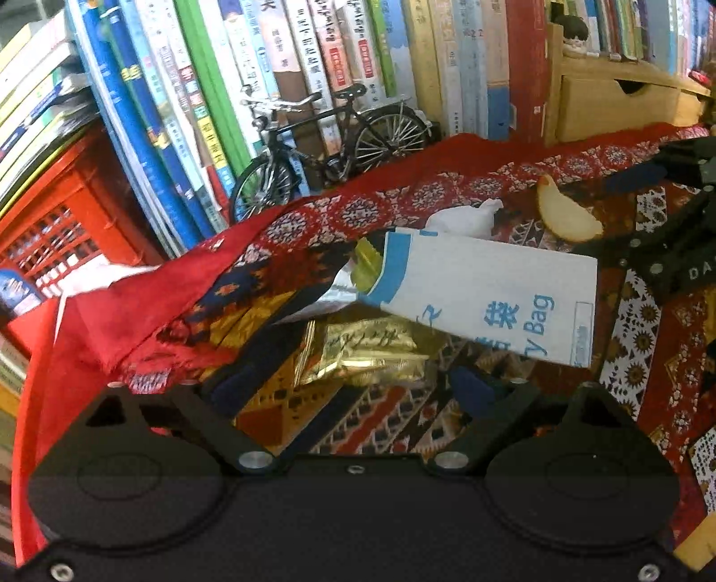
Input: What's the camera's distance to the spot at (359, 109)?
Output: The spot at (359, 109) sits about 241 mm away.
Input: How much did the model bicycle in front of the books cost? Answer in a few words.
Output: Can't tell from the photo.
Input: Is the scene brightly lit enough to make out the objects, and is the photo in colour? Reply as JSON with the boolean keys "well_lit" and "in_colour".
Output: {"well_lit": true, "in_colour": true}
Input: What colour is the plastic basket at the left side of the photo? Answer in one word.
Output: Red
Input: I want the one farther from the camera, the white paper bag at pixel (487, 296) or the spot at (488, 197).
Output: The spot at (488, 197) is deeper.
